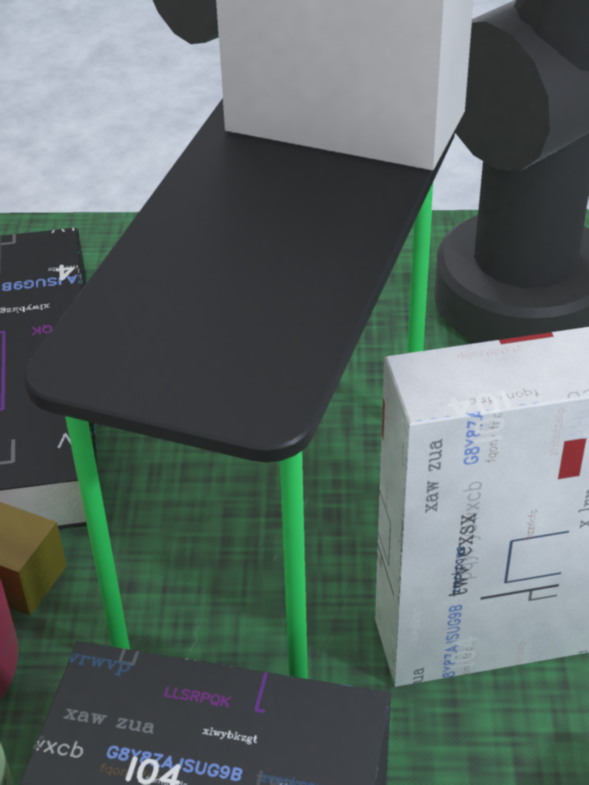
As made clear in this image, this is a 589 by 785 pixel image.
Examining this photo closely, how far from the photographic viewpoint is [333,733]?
489 millimetres

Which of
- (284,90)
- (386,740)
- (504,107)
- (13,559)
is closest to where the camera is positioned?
(386,740)

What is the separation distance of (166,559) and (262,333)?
8.18 inches

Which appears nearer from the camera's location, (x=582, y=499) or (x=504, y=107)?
(x=582, y=499)

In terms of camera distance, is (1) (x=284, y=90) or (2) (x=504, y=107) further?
(2) (x=504, y=107)

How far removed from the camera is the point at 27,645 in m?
0.613

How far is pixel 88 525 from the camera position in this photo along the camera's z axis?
0.533 metres

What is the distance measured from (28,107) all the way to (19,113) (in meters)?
0.026

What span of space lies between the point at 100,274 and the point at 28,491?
7.02 inches

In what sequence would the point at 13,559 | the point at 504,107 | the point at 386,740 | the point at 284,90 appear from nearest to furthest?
the point at 386,740 < the point at 284,90 < the point at 13,559 < the point at 504,107

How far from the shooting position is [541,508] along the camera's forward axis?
0.523 metres

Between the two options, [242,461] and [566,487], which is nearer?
[566,487]

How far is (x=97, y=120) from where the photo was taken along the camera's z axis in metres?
2.470

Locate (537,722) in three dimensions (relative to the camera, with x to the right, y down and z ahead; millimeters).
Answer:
(108, 147, 577)

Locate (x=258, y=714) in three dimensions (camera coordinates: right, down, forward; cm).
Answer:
(-1.4, 12.3, 49.6)

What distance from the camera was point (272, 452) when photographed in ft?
1.432

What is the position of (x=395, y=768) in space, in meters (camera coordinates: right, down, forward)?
(0.044, 0.163, 0.562)

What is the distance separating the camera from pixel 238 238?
520 mm

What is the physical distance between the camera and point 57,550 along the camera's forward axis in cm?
63.3

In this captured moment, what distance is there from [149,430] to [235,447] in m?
0.032

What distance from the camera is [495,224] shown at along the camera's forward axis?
72.6cm

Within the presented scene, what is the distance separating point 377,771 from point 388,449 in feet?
0.409

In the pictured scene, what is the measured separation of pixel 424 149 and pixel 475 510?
153 mm
